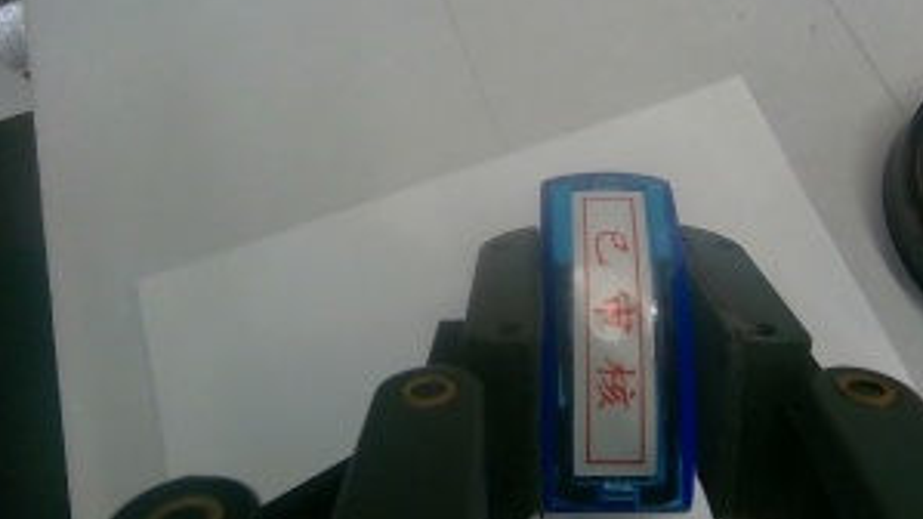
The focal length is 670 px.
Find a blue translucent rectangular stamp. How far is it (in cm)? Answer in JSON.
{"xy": [615, 316], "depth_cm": 7.7}
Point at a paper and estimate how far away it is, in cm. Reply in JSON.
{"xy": [288, 319], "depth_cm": 14.6}
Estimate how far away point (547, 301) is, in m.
0.08
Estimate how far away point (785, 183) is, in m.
0.15
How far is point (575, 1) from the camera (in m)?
0.17
